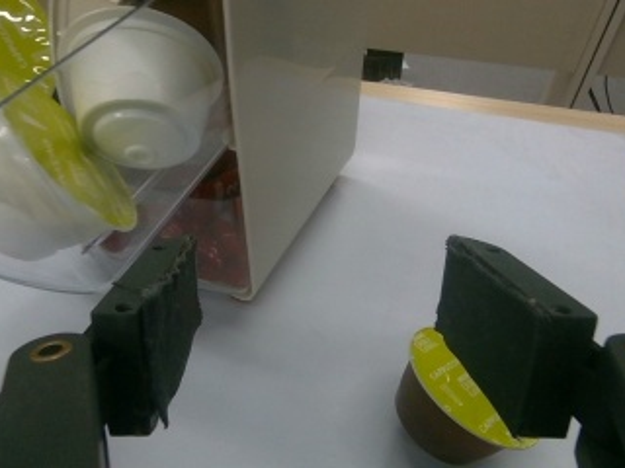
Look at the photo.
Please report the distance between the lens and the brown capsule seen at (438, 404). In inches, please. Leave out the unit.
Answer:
5.7
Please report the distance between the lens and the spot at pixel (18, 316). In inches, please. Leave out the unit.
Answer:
8.6
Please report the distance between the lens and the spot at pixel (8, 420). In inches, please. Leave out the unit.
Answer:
1.9
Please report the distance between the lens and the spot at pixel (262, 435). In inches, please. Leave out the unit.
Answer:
7.0
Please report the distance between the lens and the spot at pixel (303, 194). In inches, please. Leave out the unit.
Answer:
9.4
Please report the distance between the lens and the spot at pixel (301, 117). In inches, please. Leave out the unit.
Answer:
8.0
